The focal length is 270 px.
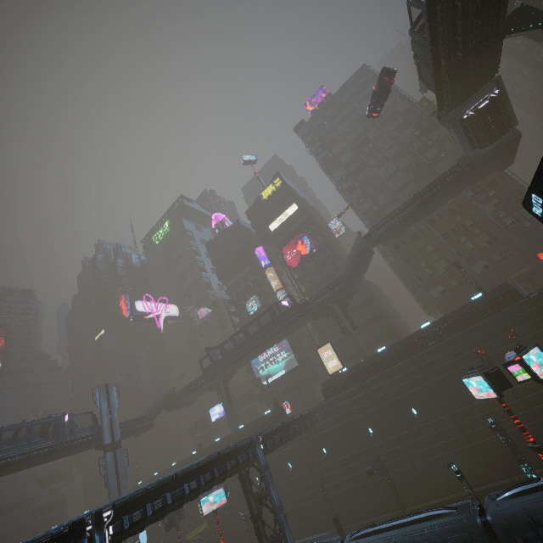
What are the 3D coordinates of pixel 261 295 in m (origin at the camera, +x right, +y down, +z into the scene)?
(-2.08, 5.15, 57.81)

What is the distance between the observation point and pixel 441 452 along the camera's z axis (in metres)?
27.0

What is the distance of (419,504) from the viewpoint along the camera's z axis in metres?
27.2

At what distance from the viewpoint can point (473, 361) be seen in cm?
2708

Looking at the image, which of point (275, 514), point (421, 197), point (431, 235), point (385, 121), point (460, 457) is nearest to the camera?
point (275, 514)

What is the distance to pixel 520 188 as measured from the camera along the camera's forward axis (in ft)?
119

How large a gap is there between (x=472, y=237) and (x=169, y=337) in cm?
7464

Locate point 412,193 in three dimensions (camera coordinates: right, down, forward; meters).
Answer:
(22.26, -12.37, 42.78)

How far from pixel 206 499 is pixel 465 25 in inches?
1765

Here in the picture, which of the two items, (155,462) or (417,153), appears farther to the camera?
(155,462)

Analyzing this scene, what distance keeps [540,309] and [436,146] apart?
28.4m

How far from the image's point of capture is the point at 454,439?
26578 millimetres

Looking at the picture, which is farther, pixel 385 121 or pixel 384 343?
pixel 385 121

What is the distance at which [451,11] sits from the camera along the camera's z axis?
18.4 metres

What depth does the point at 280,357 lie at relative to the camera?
51.1 meters

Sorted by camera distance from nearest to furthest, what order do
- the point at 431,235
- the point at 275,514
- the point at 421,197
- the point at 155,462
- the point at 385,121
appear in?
the point at 275,514
the point at 421,197
the point at 431,235
the point at 385,121
the point at 155,462

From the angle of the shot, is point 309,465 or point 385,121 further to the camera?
point 385,121

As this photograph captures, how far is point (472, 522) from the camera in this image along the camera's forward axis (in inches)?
821

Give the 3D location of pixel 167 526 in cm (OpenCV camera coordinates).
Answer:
(-1077, 2643, 2814)

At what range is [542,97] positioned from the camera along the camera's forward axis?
215ft

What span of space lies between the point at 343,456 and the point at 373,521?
241 inches

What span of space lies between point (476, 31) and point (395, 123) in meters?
29.6

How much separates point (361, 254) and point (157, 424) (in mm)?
70910
